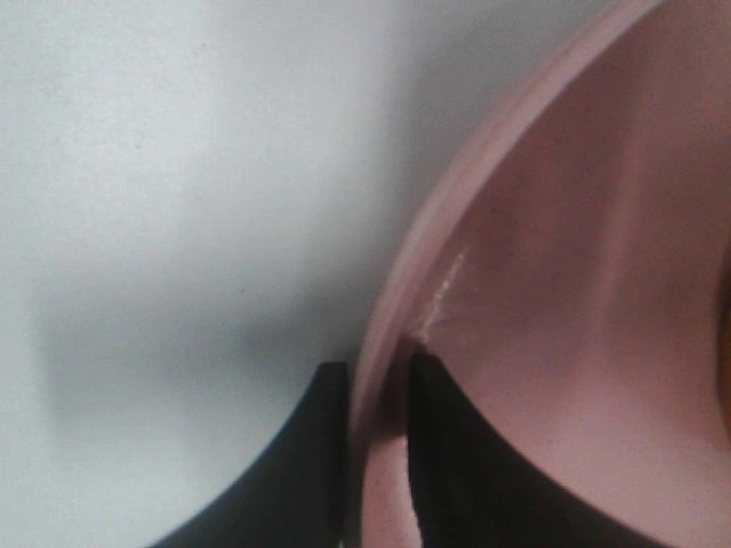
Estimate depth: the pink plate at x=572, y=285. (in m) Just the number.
0.129
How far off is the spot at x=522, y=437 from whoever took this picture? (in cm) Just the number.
13.5
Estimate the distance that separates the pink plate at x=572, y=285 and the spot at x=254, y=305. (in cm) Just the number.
7.1
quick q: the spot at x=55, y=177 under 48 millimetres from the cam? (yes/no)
no
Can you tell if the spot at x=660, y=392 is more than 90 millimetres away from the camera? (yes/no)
yes
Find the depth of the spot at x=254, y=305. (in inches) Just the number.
4.6
